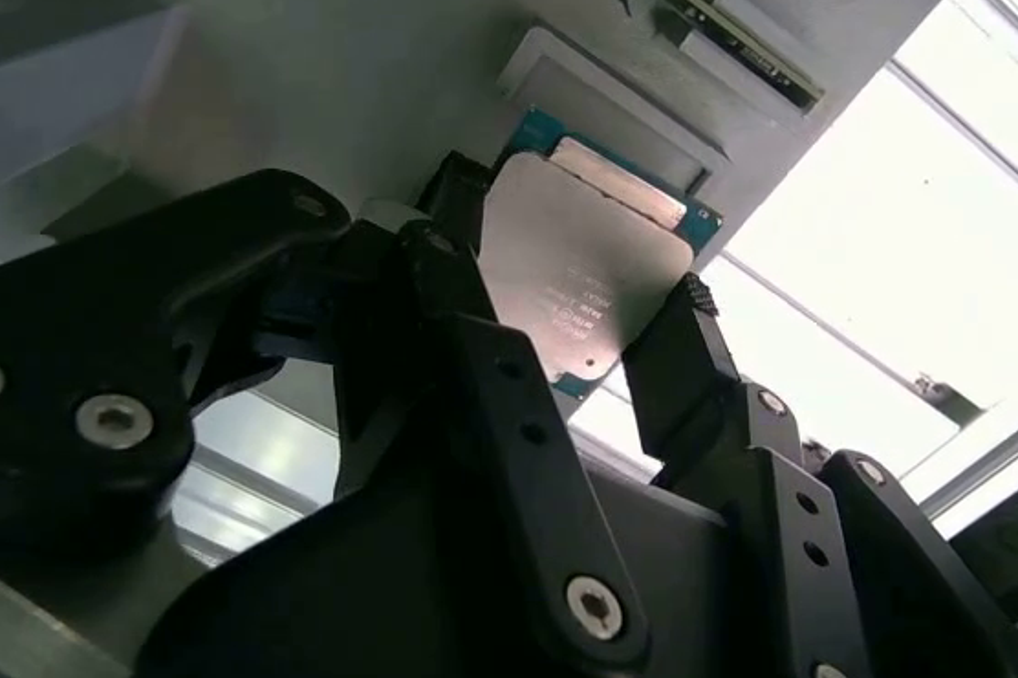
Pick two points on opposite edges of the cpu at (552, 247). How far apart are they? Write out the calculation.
Physical span ≈ 4.2 cm
Edge pixels: (484, 205), (655, 312)
Span in pixels = √((655 − 484)² + (312 − 205)²) = 202 px
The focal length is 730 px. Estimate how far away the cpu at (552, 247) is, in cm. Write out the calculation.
Distance from the camera = focal length × physical span ÷ span in pixels = 730 × 4.2 ÷ 202 = 15.2 cm
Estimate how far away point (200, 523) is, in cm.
25.5
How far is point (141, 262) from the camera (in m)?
0.08
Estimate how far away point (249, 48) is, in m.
0.17
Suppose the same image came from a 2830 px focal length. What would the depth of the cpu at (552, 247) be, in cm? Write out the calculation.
Distance from the camera = focal length × physical span ÷ span in pixels = 2830 × 4.2 ÷ 202 = 58.8 cm
